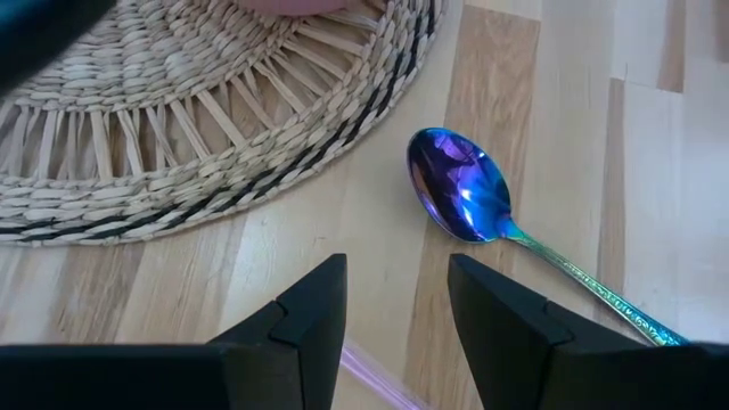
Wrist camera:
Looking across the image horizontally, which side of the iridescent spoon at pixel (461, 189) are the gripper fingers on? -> Left.
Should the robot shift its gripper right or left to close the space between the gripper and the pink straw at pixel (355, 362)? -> Left.
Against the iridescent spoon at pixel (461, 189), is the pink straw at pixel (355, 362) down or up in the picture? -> Down.
